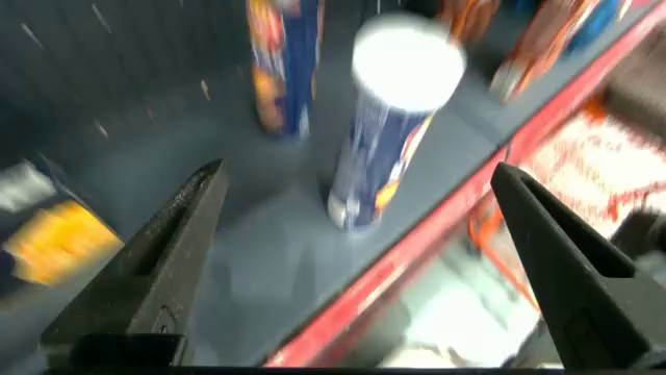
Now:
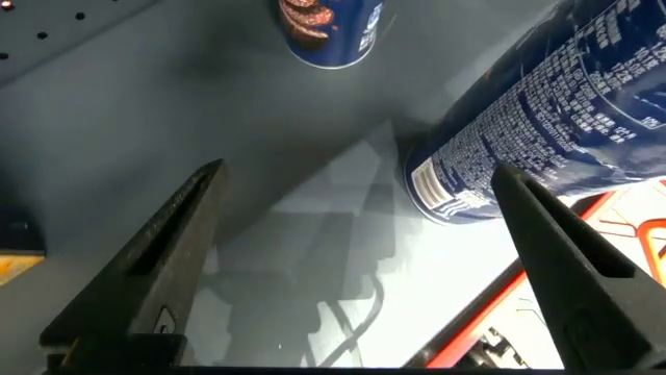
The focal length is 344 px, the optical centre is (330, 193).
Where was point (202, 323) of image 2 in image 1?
[207, 281]
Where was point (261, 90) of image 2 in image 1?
[243, 158]
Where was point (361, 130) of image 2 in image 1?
[299, 178]
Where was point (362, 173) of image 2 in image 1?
[300, 200]
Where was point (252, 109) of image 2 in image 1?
[238, 168]
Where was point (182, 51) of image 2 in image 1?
[199, 139]
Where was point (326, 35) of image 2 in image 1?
[281, 126]
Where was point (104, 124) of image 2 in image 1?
[155, 176]
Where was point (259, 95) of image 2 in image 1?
[242, 161]
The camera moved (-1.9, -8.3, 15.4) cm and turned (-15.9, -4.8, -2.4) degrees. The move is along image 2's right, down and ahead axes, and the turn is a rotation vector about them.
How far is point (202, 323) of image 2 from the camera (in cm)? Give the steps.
In image 1: (207, 281)
Lens distortion: small
With the camera's turn undone = (207, 281) rotated by (15.9, 4.8, 2.4) degrees = (240, 178)
Disparity in y = 178 - 323 = -145 px
Pixels from centre = 178 - 193 = -15 px
Depth = (focal length × move down - pixels from centre × move ahead) / disparity = (344 × (-8.3) - (-15) × 15.4) / (-145) = (-2855.2 - (-231)) / (-145) = -2624.2 / (-145) = 18.1 cm
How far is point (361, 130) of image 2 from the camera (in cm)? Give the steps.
In image 1: (299, 178)
Lens distortion: small
With the camera's turn undone = (299, 178) rotated by (15.9, 4.8, 2.4) degrees = (330, 78)
Disparity in y = 78 - 130 = -52 px
Pixels from centre = 78 - 193 = -115 px
Depth = (focal length × move down - pixels from centre × move ahead) / disparity = (344 × (-8.3) - (-115) × 15.4) / (-52) = (-2855.2 - (-1771)) / (-52) = -1084.2 / (-52) = 20.9 cm
